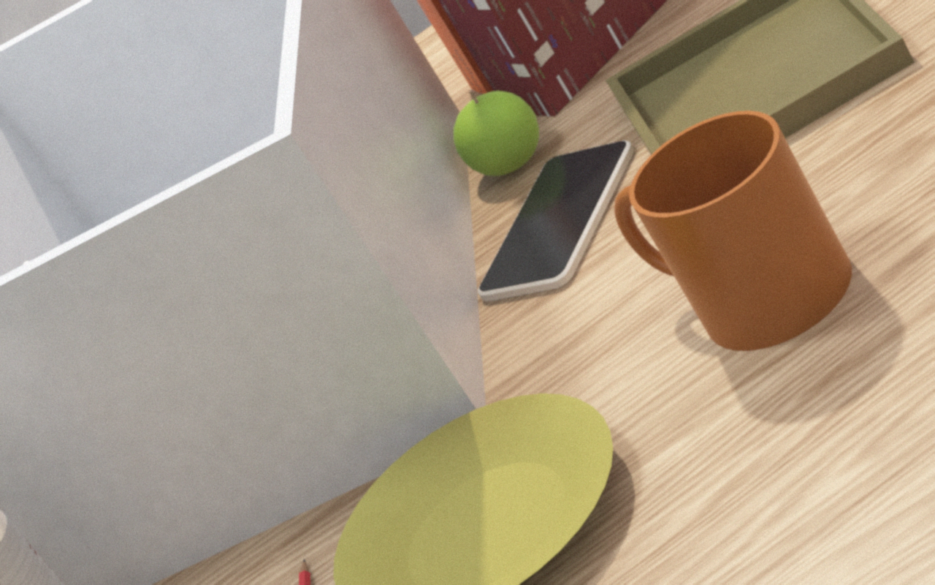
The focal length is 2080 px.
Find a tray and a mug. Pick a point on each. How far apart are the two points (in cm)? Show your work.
Tray: pixel (760, 66), depth ≈ 138.3 cm
Mug: pixel (741, 239), depth ≈ 109.9 cm
Offset in the image plane ≈ 13.2 cm
Depth offset = 138.3 − 109.9 = 28.4 cm
Total distance = √(offset in the image plane² + depth offset²) = √(13.2² + 28.4²) = 31.3 cm
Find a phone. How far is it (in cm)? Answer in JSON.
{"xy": [556, 221], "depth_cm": 134.9}
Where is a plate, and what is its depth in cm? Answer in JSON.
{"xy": [481, 497], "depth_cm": 115.8}
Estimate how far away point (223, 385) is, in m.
1.198
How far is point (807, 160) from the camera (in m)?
1.267
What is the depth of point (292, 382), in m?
1.199
